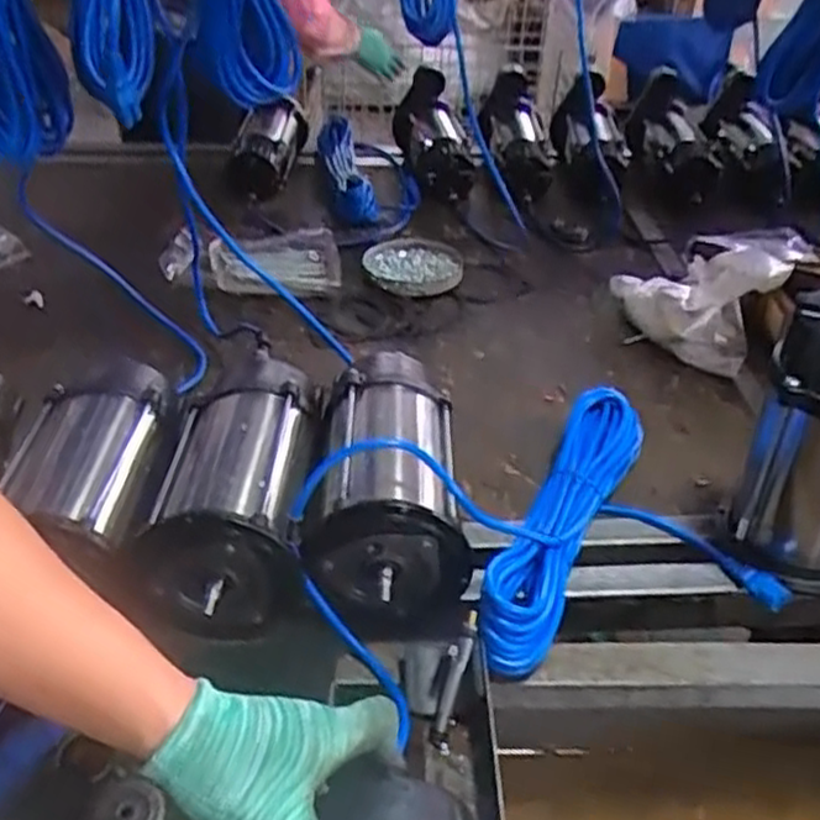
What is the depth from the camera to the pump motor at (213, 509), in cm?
78.2
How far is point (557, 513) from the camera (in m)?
0.769
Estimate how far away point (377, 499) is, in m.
0.722
